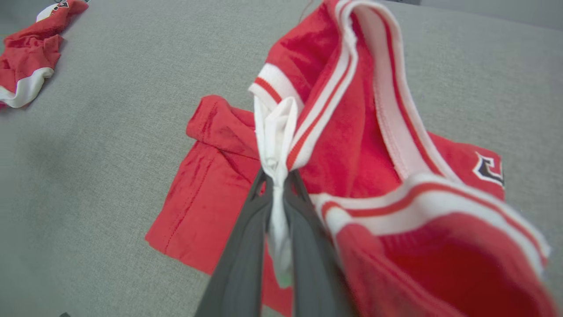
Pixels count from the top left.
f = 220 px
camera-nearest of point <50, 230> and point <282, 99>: point <282, 99>
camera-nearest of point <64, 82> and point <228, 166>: point <228, 166>
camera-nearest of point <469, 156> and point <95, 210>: point <469, 156>
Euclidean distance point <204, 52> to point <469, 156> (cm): 29.9
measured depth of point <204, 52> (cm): 27.4
